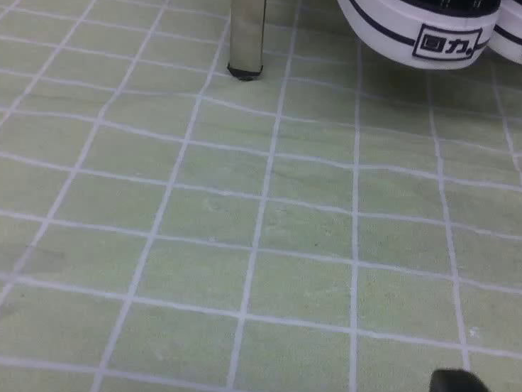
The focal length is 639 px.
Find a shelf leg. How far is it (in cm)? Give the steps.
Position in the image: (247, 32)
Edge pixels: (229, 37), (263, 39)
Span in the image = √((263 - 229)² + (39 - 37)²) = 34 px
Actual span ≈ 2.1 cm
Depth = focal length · actual span / span in the image = 639 · 2.1 / 34 = 39.5 cm
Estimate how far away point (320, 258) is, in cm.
30.3
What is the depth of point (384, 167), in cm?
36.0
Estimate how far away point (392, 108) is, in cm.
40.5
